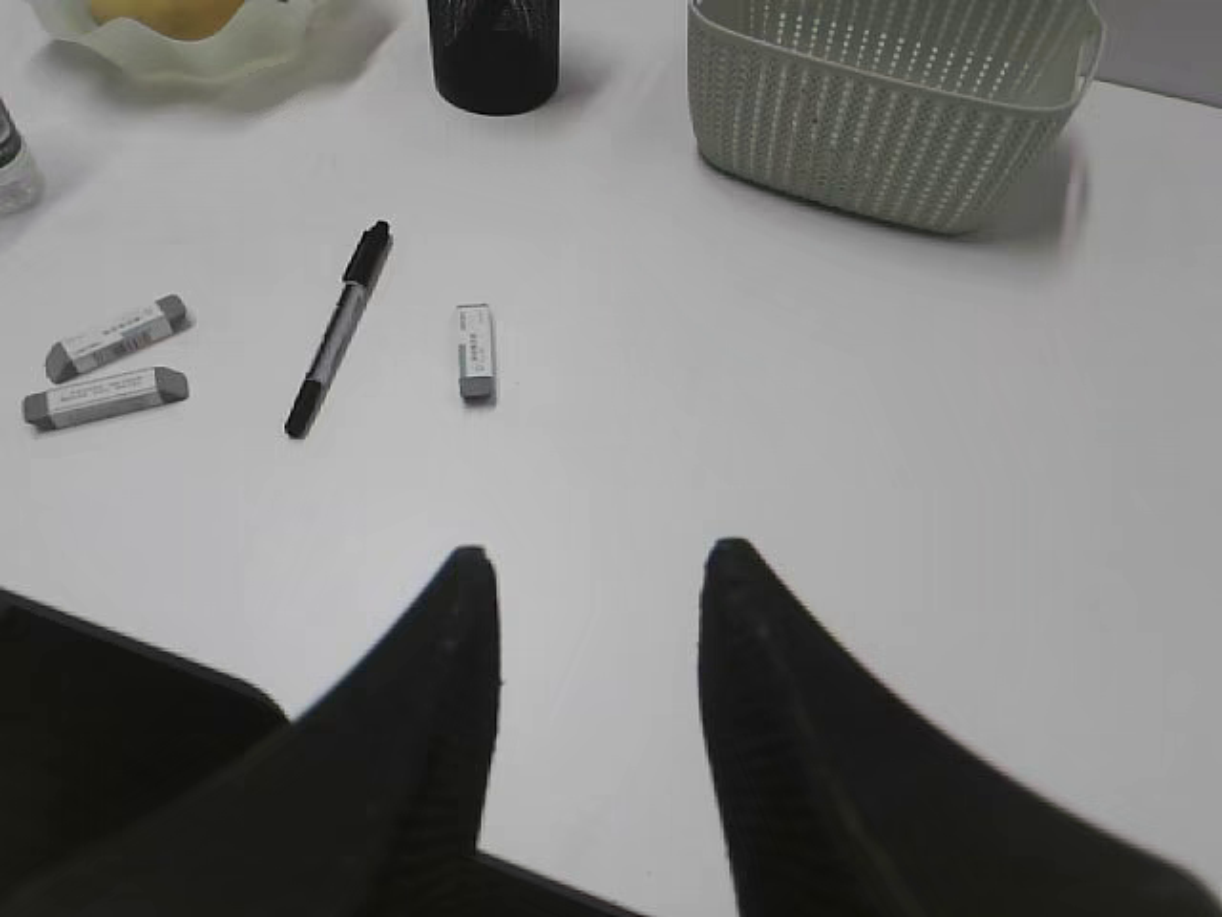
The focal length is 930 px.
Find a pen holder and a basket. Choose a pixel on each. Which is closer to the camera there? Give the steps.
Pen holder: pixel (493, 46), depth ≈ 53.0 cm
Basket: pixel (888, 98), depth ≈ 44.2 cm
Depths: 44.2 < 53.0
Answer: basket
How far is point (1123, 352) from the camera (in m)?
0.454
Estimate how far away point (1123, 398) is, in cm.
43.5
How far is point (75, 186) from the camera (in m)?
0.493
